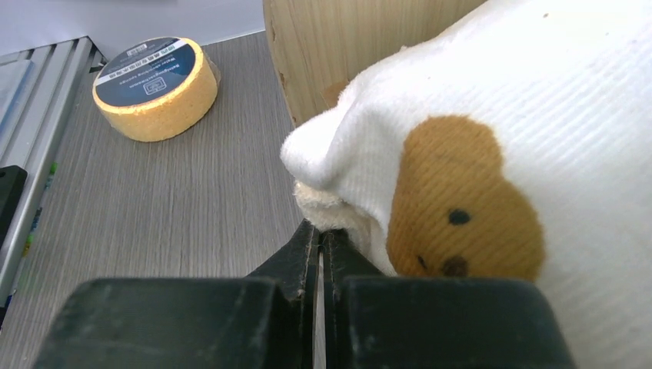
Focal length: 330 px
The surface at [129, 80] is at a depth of 300mm.
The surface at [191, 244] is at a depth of 246mm.
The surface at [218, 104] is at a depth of 324mm.
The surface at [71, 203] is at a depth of 283mm.
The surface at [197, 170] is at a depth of 284mm.
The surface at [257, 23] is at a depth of 404mm.
